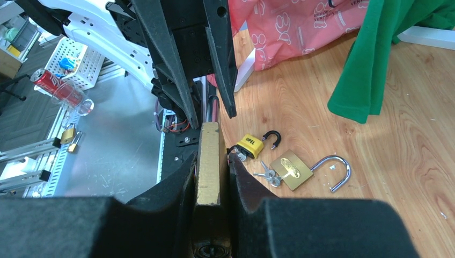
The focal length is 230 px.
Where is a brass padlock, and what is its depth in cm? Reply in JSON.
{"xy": [68, 134], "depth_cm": 72.0}
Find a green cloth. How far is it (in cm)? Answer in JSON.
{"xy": [392, 15], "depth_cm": 23.6}
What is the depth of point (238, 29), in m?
0.51
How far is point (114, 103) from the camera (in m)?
0.74
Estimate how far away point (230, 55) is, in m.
0.20
